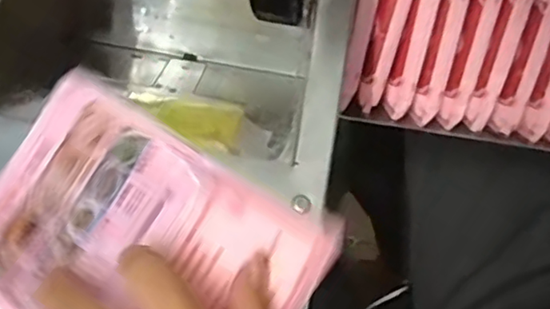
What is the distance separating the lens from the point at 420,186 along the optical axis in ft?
1.823

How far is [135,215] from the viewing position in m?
0.298

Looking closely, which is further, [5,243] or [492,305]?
[492,305]

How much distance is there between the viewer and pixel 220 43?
0.500m

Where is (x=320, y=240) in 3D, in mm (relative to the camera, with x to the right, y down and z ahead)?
(22, 42, 295)

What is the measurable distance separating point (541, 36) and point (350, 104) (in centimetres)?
13.0

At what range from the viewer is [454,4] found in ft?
1.330

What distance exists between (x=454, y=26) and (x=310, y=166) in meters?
0.167

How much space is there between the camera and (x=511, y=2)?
404 millimetres

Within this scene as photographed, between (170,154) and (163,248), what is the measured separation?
4.9 centimetres

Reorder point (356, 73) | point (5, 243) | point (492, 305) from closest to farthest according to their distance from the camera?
1. point (5, 243)
2. point (356, 73)
3. point (492, 305)

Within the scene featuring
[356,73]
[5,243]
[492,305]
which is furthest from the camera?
[492,305]

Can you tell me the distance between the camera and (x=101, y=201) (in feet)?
0.975

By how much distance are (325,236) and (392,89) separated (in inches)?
6.51

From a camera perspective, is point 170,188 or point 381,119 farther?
point 381,119

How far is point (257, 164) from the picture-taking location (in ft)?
1.020

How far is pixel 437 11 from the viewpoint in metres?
0.408

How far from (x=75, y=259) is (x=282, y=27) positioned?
0.271 m

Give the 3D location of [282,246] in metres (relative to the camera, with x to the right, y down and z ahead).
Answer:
(0.003, 0.044, 0.290)

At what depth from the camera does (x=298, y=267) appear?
11.32 inches

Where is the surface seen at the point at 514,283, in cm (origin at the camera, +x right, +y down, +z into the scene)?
(18.5, 10.1, 48.1)

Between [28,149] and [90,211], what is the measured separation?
45 mm

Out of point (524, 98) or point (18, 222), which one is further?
point (524, 98)
